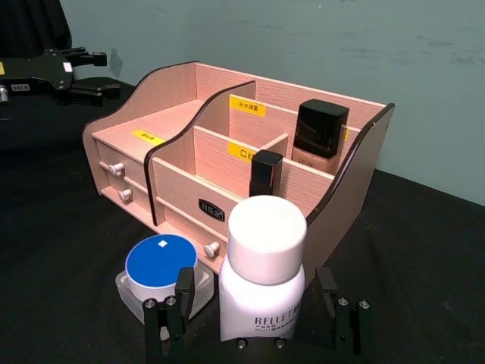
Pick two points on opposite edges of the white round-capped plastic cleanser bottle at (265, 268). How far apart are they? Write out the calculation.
Physical size ≈ 4.0 cm
Endpoints: (222, 267), (303, 270)
Size in the image = √((303 − 222)² + (270 − 267)²) = 81 px
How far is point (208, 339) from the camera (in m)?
0.234
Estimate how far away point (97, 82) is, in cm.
81.2
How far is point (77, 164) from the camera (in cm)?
44.3
